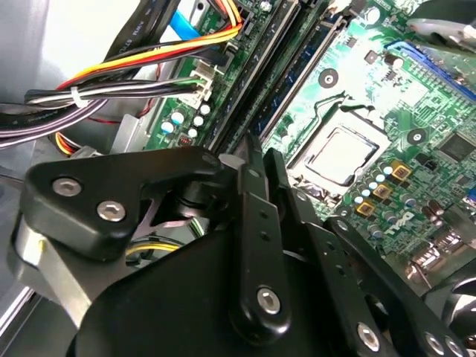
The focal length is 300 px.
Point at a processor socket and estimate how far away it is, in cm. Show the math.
Position in the image: (343, 148)
Edge pixels: (312, 184), (367, 120)
Span in pixels = sqrt((367 - 312)^2 + (184 - 120)^2) = 84 px
True span ≈ 5.6 cm
Depth = focal length * true span / span in pixels = 300 * 5.6 / 84 = 20.0 cm
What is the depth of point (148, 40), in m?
0.124
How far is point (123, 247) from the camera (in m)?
0.071
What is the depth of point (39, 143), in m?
0.166
